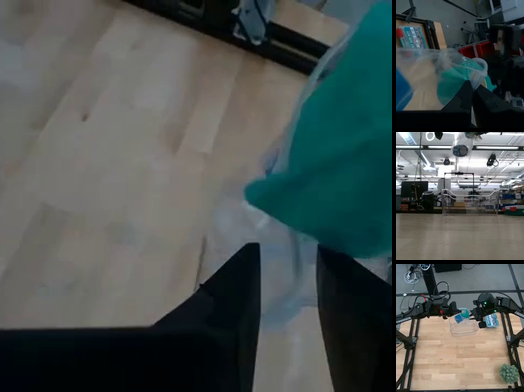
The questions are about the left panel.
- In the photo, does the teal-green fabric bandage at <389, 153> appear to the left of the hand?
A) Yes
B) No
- B
